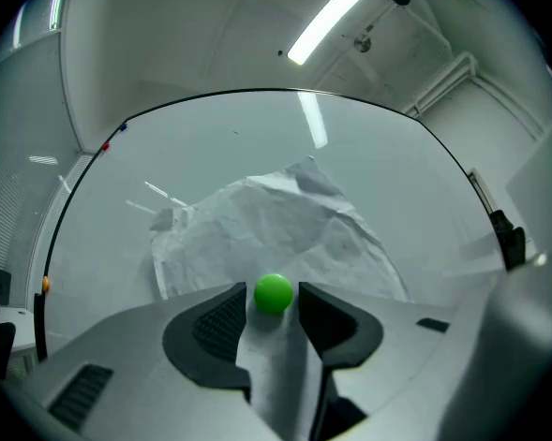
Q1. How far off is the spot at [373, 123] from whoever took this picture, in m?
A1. around 0.272 metres

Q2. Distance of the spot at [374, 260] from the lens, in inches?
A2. around 4.8 inches

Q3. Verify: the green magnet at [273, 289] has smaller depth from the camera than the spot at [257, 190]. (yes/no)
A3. yes

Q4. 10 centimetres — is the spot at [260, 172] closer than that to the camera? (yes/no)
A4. no

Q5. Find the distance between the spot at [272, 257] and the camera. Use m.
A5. around 0.121 metres

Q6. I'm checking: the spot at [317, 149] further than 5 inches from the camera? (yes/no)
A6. yes

